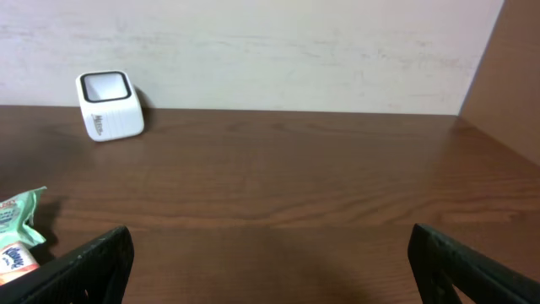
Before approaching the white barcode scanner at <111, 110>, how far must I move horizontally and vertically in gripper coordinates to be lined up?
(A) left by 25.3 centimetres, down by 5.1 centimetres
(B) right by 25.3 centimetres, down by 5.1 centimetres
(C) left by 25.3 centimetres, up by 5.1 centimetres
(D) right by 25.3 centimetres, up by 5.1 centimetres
A
